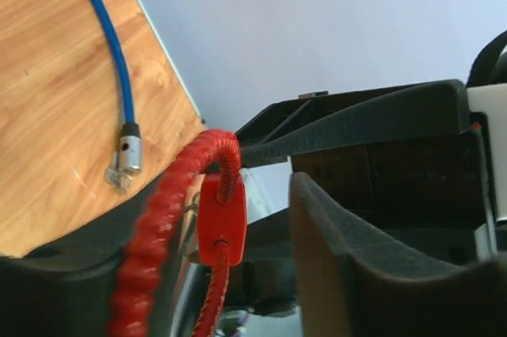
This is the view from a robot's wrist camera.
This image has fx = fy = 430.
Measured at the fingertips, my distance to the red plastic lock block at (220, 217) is 19 millimeters.
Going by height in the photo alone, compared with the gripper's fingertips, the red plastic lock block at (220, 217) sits lower.
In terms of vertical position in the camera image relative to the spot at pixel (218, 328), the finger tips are further up.
